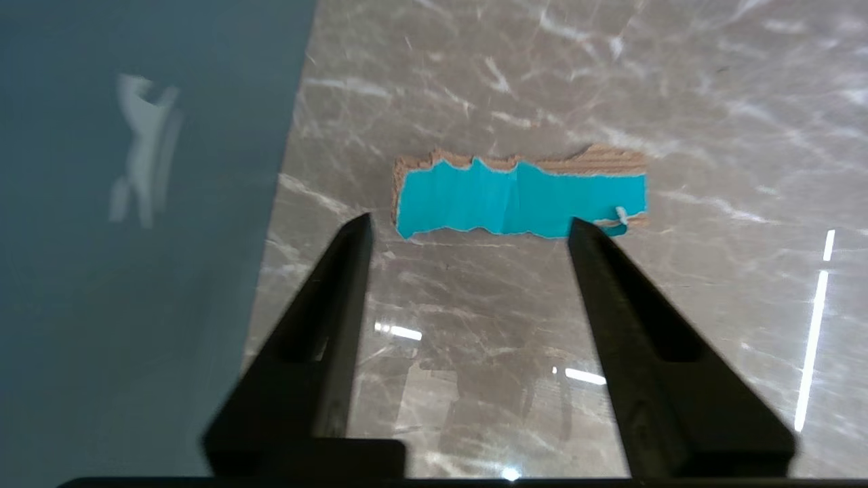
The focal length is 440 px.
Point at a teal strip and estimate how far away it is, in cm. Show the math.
Pixel: (523, 200)
Endpoints: (521, 160), (521, 232)
Apparent size = 232 - 160 = 72 px
Physical size ≈ 3.6 cm
Depth = focal length * physical size / apparent size = 440 * 3.6 / 72 = 22.0 cm
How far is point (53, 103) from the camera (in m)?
0.234
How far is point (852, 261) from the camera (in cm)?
20.7
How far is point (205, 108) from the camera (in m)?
0.215
